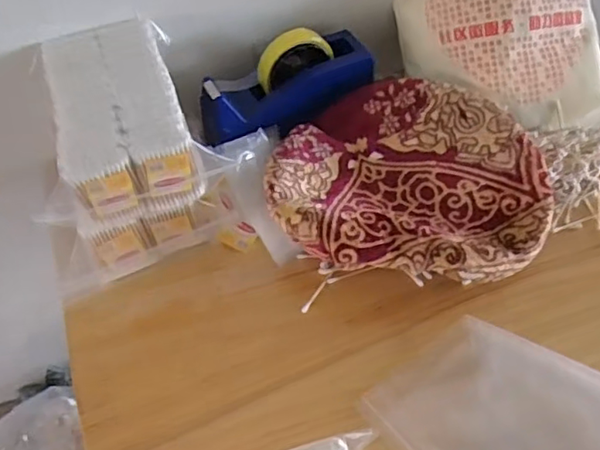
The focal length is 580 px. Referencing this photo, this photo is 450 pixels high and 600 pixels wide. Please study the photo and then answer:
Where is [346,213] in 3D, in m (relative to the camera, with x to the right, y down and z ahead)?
(0.044, -0.012, 0.564)

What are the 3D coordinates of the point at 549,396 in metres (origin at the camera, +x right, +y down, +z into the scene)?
(0.214, 0.147, 0.508)

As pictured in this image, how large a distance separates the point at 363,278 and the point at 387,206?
7.8 centimetres

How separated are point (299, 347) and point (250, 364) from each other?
0.048 meters

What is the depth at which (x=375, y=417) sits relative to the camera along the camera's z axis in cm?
50.2

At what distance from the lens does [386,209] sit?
1.962ft

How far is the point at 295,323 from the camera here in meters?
0.562

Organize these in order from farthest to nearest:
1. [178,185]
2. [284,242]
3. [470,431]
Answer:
1. [284,242]
2. [178,185]
3. [470,431]

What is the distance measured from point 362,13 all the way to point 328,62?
114 millimetres

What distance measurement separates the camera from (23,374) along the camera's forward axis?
3.268ft

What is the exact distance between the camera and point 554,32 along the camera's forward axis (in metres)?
0.654

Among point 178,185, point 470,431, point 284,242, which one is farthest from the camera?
point 284,242

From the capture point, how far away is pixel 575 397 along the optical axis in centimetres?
50.5

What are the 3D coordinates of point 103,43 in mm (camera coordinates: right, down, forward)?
(-204, -188, 601)

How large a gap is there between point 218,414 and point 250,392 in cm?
3.4

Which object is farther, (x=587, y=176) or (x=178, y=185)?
(x=587, y=176)

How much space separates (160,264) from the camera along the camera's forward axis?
2.004ft

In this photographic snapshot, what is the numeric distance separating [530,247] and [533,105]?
18.4cm

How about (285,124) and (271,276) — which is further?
(285,124)

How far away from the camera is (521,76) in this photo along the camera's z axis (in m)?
0.652

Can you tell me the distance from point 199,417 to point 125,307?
0.484ft

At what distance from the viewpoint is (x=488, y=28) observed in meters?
0.644

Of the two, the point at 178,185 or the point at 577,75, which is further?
the point at 577,75
